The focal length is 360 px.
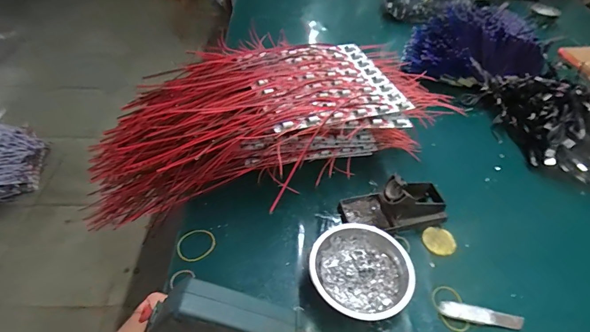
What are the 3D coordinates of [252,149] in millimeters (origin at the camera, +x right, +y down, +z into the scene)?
(-69, -26, 572)

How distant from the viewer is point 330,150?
61.4 centimetres

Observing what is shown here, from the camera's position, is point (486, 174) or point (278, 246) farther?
point (486, 174)

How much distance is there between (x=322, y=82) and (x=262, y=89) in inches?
3.97

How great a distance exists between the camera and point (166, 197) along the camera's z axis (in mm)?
607

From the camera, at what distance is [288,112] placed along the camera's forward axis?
19.79 inches

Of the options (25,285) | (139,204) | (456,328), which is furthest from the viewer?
(25,285)

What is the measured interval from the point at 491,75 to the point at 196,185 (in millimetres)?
675

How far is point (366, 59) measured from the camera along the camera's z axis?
0.660 meters

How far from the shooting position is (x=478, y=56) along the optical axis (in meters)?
0.770

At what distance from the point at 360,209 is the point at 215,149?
0.244 metres

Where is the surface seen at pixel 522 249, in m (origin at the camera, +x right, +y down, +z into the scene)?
(0.332, 0.123, 0.521)

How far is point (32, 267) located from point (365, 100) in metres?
1.396

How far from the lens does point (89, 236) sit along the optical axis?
1299 millimetres

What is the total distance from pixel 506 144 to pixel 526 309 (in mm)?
343

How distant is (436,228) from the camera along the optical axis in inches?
21.33

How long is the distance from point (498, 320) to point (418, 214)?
162 millimetres

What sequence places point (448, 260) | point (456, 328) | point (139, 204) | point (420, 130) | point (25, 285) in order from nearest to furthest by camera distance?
point (456, 328) < point (448, 260) < point (139, 204) < point (420, 130) < point (25, 285)

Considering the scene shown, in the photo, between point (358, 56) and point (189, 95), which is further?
point (358, 56)

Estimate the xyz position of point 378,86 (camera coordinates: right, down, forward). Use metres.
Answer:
(0.140, -0.133, 0.596)

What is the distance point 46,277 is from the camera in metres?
1.310

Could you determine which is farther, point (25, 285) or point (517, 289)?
point (25, 285)

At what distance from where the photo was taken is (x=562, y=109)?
621 millimetres
